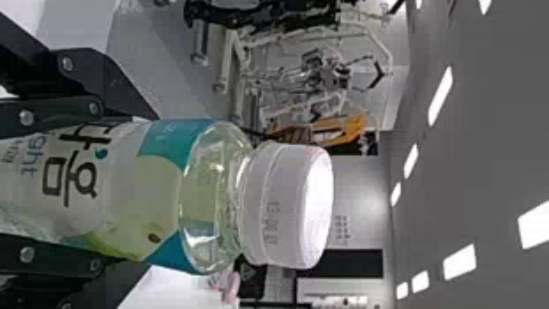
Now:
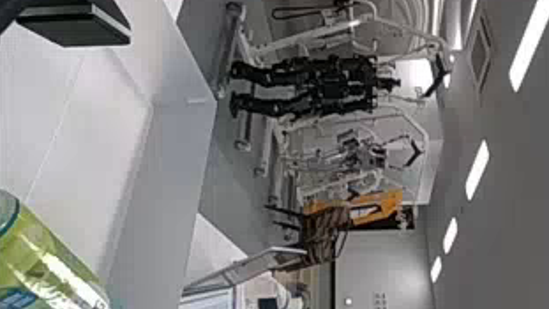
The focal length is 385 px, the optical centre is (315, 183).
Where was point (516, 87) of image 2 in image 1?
[484, 9]
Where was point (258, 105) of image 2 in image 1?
[215, 14]
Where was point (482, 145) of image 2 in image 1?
[447, 71]
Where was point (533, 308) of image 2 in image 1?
[477, 227]
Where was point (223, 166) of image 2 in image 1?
[178, 80]
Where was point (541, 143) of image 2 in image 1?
[501, 69]
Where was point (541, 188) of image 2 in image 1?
[496, 114]
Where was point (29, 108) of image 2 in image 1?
out of view
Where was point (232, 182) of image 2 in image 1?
[189, 97]
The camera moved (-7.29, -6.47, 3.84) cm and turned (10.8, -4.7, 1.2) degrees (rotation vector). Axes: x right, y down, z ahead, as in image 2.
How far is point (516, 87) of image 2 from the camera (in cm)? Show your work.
Match in image 1: (484, 9)
Lens distortion: small
With the camera's turn undone = (484, 9) rotated by (-10.8, 4.7, -1.2) degrees = (508, 82)
Disparity in x = 508 - 516 = -8 px, too small to triangulate
Depth ~ 409.2 cm
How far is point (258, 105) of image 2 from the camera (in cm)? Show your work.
Match in image 1: (215, 14)
Lens distortion: small
With the camera's turn undone = (215, 14) rotated by (-10.8, 4.7, -1.2) degrees = (251, 99)
Disparity in x = 251 - 258 = -7 px, too small to triangulate
Depth ~ 307.4 cm
